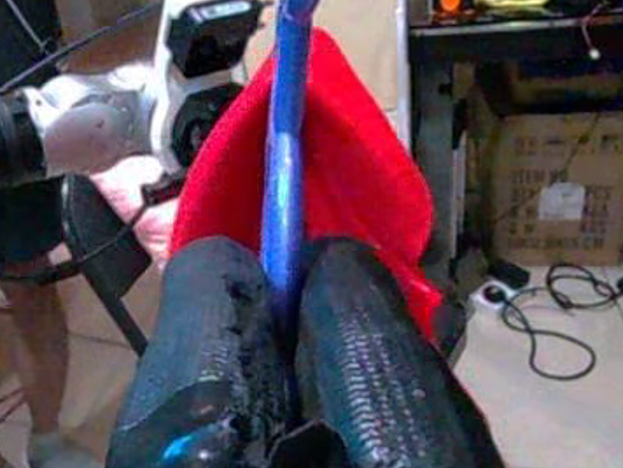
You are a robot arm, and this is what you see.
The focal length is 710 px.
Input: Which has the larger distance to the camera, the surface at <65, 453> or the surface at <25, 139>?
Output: The surface at <65, 453>
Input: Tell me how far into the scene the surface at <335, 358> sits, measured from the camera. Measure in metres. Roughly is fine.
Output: 0.07 metres
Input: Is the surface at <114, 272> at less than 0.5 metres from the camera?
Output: No
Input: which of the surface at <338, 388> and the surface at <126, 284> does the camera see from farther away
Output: The surface at <126, 284>
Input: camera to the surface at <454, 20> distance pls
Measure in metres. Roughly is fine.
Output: 1.26 metres
